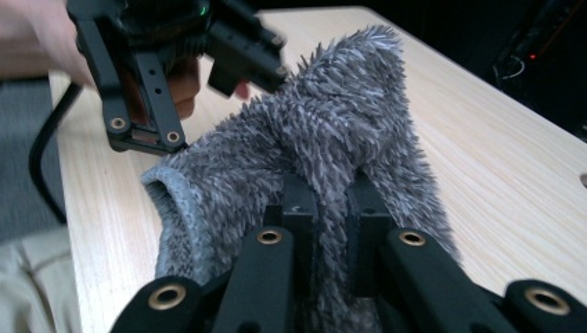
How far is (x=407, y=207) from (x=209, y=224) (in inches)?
2.42

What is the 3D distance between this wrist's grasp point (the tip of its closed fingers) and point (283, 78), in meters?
0.086

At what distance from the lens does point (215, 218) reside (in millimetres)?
88

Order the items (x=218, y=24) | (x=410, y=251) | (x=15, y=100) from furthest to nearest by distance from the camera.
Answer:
(x=15, y=100), (x=218, y=24), (x=410, y=251)

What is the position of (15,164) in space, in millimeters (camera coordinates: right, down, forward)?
(-984, -7, 1062)

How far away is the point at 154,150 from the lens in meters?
0.138

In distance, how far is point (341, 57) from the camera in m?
0.085

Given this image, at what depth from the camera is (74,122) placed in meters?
0.298

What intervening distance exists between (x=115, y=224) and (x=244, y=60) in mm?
162

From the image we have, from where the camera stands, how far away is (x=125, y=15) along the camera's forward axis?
0.139 meters

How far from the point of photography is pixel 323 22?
1.918 ft

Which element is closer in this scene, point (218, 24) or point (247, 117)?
point (247, 117)

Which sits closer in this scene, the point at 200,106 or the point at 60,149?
the point at 60,149

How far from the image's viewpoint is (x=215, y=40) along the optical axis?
165 millimetres

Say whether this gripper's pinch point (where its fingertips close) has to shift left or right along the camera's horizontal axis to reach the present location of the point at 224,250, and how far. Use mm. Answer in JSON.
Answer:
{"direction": "left", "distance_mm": 29}

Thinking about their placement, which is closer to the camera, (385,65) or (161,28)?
(385,65)

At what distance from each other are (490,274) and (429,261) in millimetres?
244

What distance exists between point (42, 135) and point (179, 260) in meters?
0.281

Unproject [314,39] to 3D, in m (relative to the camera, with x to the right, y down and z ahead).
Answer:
(0.038, -0.220, 0.523)

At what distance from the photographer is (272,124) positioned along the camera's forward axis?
0.308 ft

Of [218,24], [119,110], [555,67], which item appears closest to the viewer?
[119,110]

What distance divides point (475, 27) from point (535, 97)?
1.908 feet

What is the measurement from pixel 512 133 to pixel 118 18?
465mm

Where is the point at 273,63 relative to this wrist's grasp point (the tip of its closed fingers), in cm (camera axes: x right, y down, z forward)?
(-2.0, -6.7, 6.3)

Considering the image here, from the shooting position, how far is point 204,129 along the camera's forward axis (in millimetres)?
318

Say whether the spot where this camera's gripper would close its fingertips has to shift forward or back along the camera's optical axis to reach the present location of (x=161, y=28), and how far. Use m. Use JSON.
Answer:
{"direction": "forward", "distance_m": 0.033}

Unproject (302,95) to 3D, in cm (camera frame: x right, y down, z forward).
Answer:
(0.3, -2.1, 9.0)
